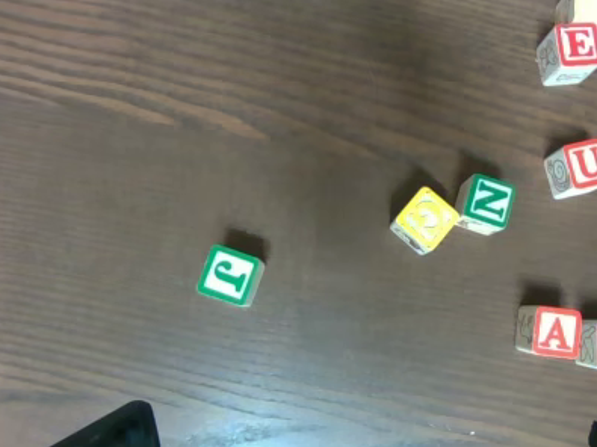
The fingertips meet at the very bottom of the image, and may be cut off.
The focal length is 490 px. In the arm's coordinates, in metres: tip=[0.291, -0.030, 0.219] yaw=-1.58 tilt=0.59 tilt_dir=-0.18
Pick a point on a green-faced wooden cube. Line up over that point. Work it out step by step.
Green-faced wooden cube: pixel (235, 269)
Spot straight below the gripper: (329, 351)
Gap right in the picture ≈ -0.058 m
Gap up in the picture ≈ 0.049 m
Picture right, in the arm's axes = (cos(yaw), sin(yaw)) = (cos(-1.58), sin(-1.58)) = (-0.009, -1.000)
Picture up, in the arm's axes = (-sin(yaw), cos(yaw)) = (1.000, -0.009)
Move = gap right · picture right + gap up · picture up = -0.058 · (-0.009, -1.000) + 0.049 · (1.000, -0.009) = (0.050, 0.058) m
New position = tip + move = (0.291, -0.030) + (0.050, 0.058) = (0.341, 0.028) m
Distance to move = √(0.050² + 0.058²) = 0.077 m
Lined up already (within 0.02 m)? 0.077 ≥ 0.02, so no
